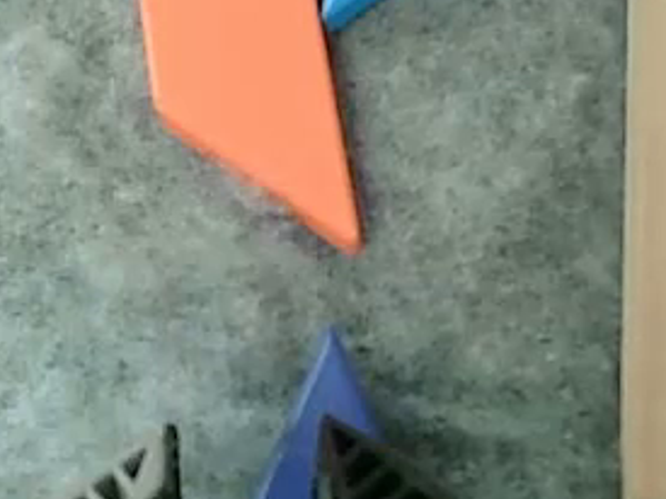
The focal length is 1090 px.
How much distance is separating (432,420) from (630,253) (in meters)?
0.035

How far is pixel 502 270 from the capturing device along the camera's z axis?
15.4 cm

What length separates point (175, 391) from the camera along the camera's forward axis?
152 millimetres

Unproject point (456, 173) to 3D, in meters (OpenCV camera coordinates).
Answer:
(0.018, -0.011, 0.158)

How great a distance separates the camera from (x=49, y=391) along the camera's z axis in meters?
0.153

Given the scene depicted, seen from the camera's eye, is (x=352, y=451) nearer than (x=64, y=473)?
Yes

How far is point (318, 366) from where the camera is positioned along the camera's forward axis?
147mm

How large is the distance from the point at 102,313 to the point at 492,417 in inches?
2.24

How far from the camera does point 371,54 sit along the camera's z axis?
16.4cm

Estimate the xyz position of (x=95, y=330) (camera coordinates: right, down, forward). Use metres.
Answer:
(-0.034, 0.012, 0.155)

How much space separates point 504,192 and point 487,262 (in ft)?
0.035

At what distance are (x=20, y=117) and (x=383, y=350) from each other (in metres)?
0.065

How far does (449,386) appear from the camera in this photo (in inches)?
5.89

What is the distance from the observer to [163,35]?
0.159m

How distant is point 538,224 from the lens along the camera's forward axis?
15.5 centimetres

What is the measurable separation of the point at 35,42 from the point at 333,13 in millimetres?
46

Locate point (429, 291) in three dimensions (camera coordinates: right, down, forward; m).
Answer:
(0.014, 0.006, 0.153)

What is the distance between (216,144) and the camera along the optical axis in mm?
154

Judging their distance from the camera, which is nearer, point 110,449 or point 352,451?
point 352,451

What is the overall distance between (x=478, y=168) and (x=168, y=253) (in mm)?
46

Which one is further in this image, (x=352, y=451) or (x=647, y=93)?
(x=647, y=93)
